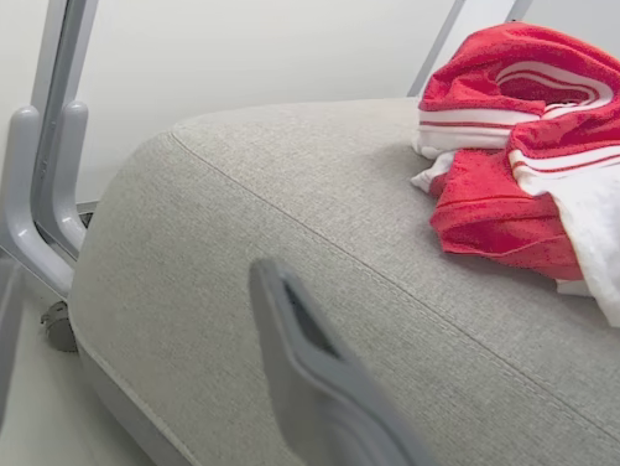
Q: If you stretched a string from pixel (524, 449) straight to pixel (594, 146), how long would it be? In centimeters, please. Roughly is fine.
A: approx. 20 cm
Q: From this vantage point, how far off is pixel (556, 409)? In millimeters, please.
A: approx. 362 mm
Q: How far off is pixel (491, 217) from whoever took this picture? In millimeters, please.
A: approx. 409 mm
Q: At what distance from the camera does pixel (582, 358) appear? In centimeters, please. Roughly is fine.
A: approx. 38 cm
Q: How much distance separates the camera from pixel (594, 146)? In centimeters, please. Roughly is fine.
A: approx. 44 cm
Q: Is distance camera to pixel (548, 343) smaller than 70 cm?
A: yes
